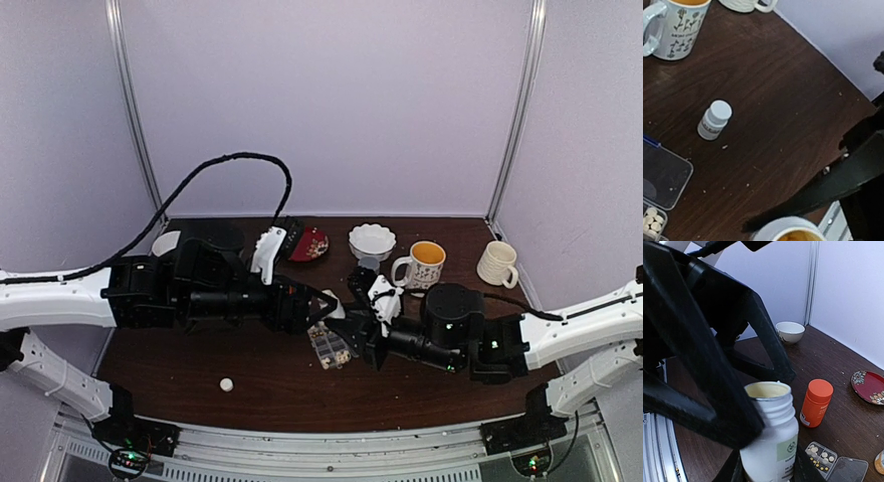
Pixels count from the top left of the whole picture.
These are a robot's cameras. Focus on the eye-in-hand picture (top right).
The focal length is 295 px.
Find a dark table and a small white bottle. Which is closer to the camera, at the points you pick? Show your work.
Dark table: at (788, 88), depth ≈ 55.2 cm
Small white bottle: at (715, 121), depth ≈ 38.6 cm
Compare the depths: 38.6 < 55.2
Answer: small white bottle
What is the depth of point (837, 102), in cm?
58.7
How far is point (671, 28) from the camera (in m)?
0.410
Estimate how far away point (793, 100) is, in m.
0.537
